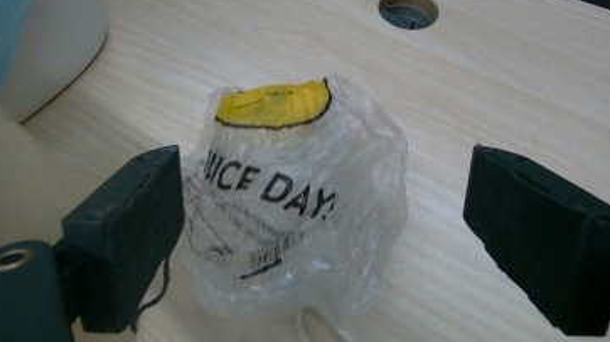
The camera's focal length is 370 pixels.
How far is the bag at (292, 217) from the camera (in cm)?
16.1
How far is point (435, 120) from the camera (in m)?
0.252
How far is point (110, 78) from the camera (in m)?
0.277
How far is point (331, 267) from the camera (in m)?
0.157
